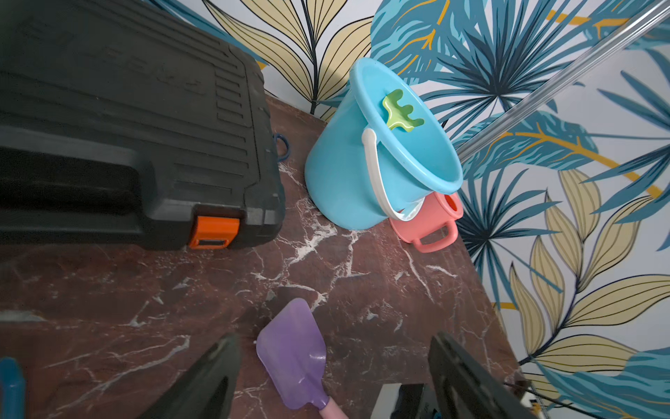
If a finger tracing straight across the picture must touch the purple scoop at (289, 342) before the pink watering can at (440, 211), does it start from the left or right? Return JSON. -> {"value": "left"}
A horizontal scan of the image sees the pink watering can at (440, 211) before the purple scoop at (289, 342). At which edge, left or right, does the scan finish? Return JSON. -> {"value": "left"}
Someone says the purple scoop at (289, 342) is farther from the camera than the pink watering can at (440, 211). Are they right? Return JSON. -> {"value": "no"}
Pulled directly away from the camera, would the purple scoop at (289, 342) lead the way ahead of the pink watering can at (440, 211)? Return JSON. -> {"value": "no"}
